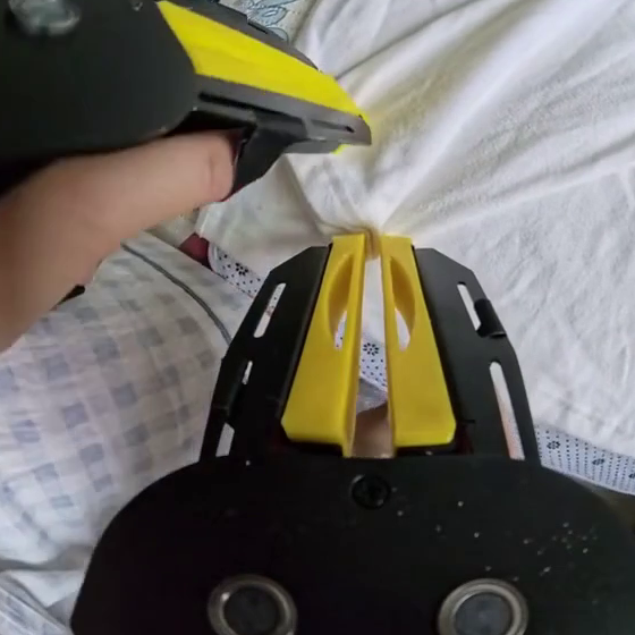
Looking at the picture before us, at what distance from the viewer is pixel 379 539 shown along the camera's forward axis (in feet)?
0.151

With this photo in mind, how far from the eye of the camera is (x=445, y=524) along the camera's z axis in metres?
0.046

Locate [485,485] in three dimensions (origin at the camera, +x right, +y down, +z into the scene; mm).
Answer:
(28, 31, 48)

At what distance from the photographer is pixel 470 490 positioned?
4.9 cm

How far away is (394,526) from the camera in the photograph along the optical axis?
0.155 ft

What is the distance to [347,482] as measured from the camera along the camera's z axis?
0.176 feet

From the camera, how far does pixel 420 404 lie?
67 mm

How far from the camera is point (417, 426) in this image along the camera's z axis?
6.4 centimetres

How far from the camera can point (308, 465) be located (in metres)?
0.057

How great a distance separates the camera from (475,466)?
51 mm

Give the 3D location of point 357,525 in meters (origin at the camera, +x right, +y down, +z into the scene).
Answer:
(0.005, 0.035, 0.048)
